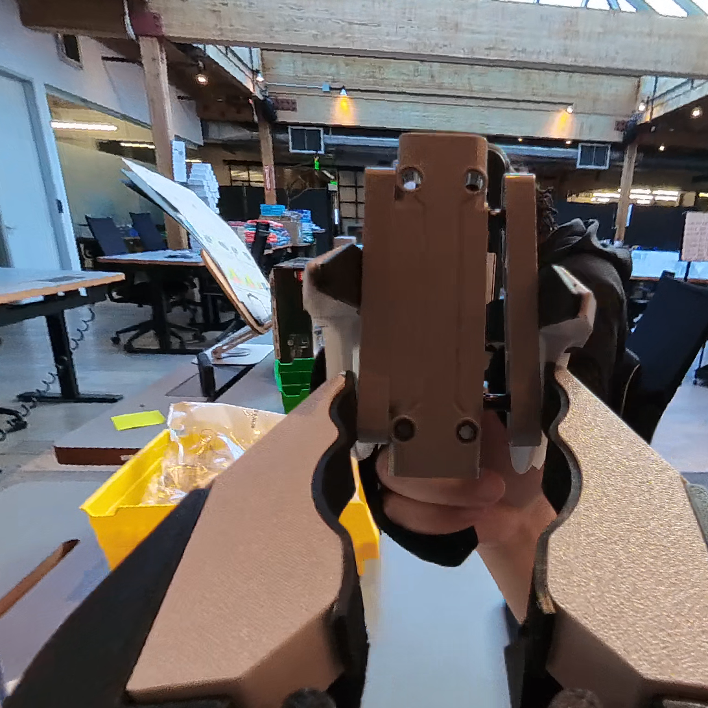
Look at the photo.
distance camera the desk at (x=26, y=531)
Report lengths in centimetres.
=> Approximately 72.3 cm.
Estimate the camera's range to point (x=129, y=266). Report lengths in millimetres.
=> Approximately 4753 mm.
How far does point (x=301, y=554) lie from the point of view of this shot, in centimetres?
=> Approximately 7.9 cm.
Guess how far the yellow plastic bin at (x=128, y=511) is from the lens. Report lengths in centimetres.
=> Approximately 56.4 cm.
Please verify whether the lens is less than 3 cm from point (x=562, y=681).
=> No.
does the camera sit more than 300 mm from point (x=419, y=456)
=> No.
